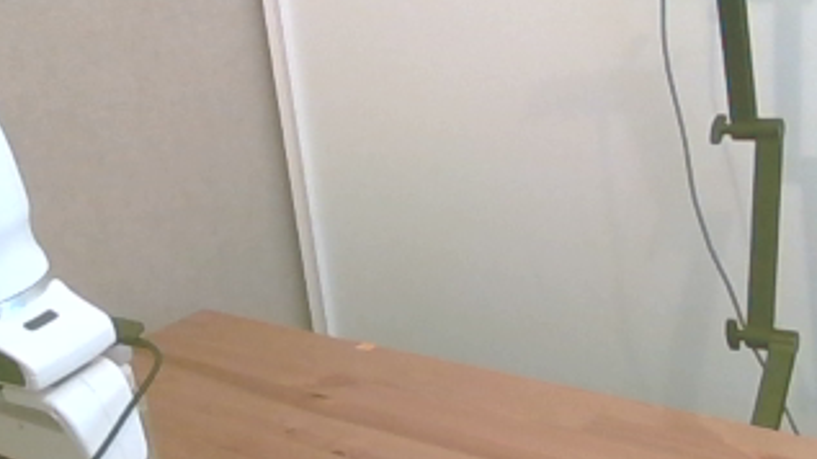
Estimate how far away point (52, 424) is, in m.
0.63
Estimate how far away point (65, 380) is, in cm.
61.1
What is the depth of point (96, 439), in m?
0.61
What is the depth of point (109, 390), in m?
0.62
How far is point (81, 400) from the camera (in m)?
0.60
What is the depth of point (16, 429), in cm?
66.3
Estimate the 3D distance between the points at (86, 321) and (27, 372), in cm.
4.9
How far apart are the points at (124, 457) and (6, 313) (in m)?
0.11
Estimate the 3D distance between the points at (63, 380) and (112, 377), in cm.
3.0
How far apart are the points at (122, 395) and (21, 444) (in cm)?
9.5
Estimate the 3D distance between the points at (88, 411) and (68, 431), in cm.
2.6
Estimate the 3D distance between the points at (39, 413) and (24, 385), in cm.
4.6
